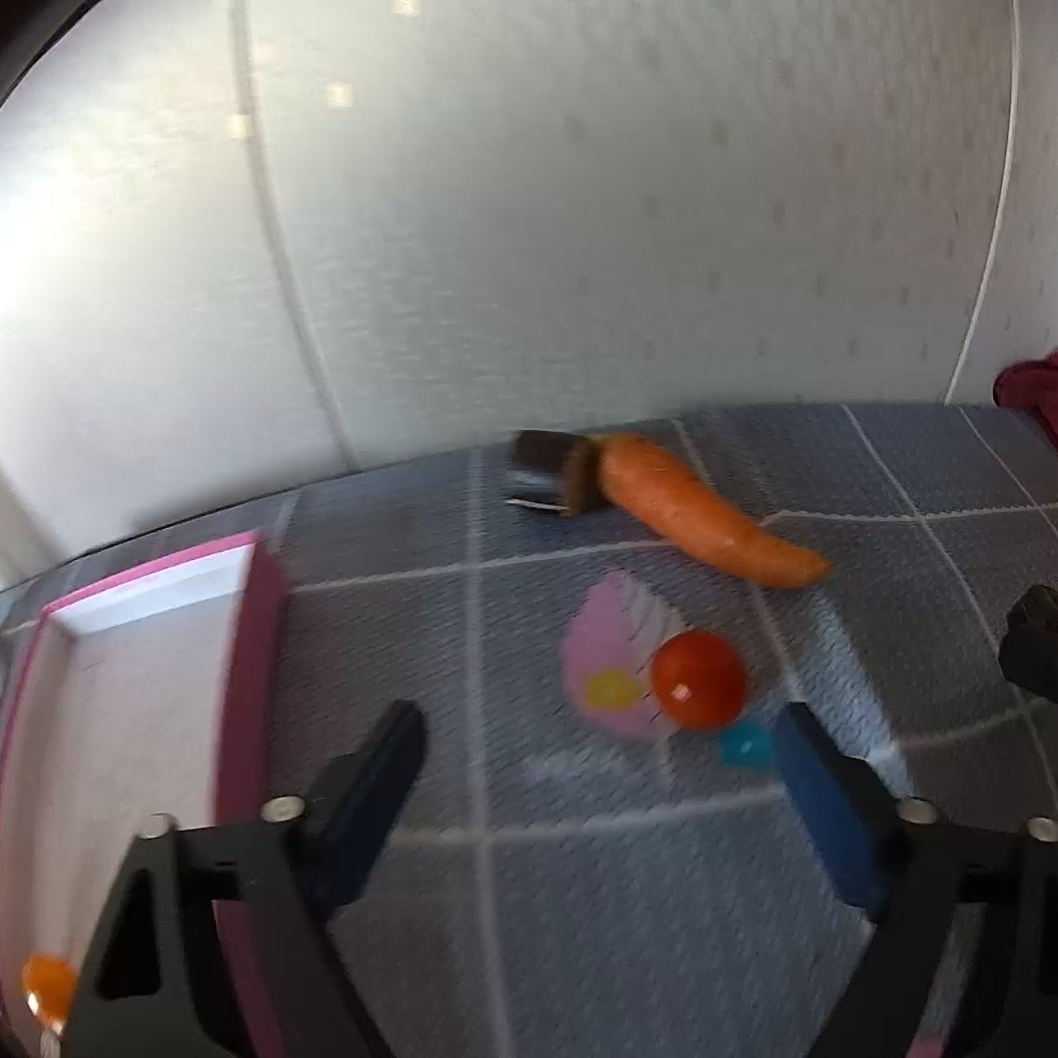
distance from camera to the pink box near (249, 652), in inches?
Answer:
The camera is 5.8 in from the pink box near (249, 652).
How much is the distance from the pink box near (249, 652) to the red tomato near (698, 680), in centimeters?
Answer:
About 15.5 cm apart.
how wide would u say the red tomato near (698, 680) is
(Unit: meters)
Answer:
About 0.029 m, judging by the image.
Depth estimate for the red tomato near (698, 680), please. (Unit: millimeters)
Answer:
Depth: 136 mm.
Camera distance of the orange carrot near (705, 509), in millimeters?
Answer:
It's 179 mm away.
